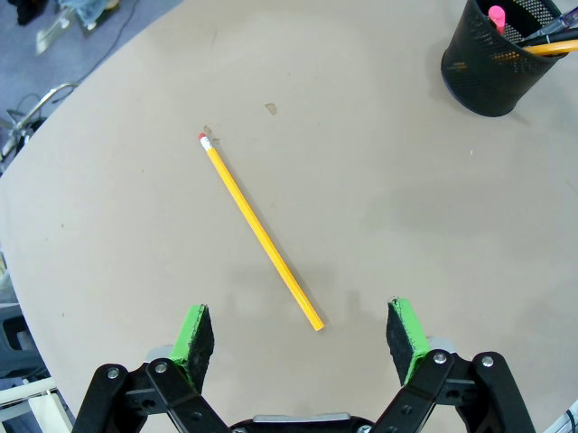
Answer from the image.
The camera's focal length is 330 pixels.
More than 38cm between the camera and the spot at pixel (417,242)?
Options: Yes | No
No
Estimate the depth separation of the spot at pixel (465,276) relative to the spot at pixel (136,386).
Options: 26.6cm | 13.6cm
13.6cm
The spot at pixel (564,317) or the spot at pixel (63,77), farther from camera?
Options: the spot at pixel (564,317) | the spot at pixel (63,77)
the spot at pixel (63,77)
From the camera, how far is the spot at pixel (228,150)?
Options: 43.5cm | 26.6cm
26.6cm
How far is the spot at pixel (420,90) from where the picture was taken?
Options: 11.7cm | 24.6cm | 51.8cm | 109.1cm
24.6cm
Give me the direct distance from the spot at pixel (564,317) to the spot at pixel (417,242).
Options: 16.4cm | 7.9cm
16.4cm
